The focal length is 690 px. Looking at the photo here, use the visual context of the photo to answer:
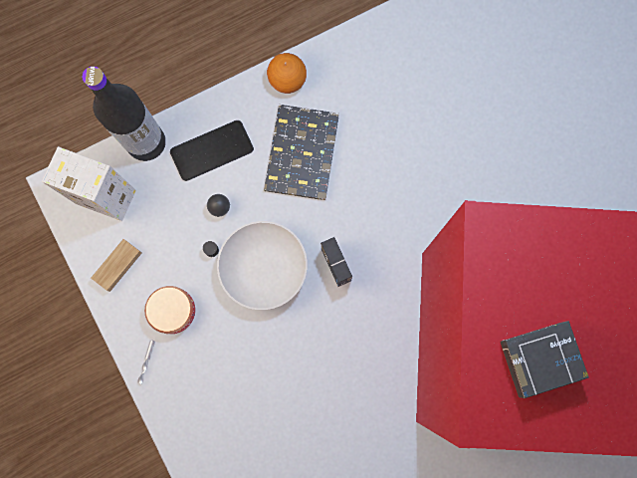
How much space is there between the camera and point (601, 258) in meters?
0.860

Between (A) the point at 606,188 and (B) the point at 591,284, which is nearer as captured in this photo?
(B) the point at 591,284

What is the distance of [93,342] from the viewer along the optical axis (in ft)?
6.672

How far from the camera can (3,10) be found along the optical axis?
223.2 centimetres

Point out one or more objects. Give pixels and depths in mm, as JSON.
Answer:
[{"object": "phone", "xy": [211, 150], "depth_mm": 1317}, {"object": "can", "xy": [169, 310], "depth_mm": 1235}, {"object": "box", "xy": [89, 183], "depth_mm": 1151}]

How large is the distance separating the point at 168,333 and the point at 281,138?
0.415 meters

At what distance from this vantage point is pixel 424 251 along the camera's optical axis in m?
1.250

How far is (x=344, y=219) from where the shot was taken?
1297mm

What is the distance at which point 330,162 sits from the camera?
4.281 feet

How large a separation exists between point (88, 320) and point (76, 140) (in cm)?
55.1

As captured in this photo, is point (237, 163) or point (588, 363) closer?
point (588, 363)

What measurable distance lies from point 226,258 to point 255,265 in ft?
0.181

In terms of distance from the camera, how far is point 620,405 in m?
0.826

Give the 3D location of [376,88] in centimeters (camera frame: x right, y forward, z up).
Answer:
(11.4, 134.5, 29.6)

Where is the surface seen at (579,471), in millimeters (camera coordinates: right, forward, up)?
(467, 1205, -416)

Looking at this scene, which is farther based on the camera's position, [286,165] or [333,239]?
[286,165]

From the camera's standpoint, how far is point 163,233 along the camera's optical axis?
1.297 m

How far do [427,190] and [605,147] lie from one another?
36.4cm
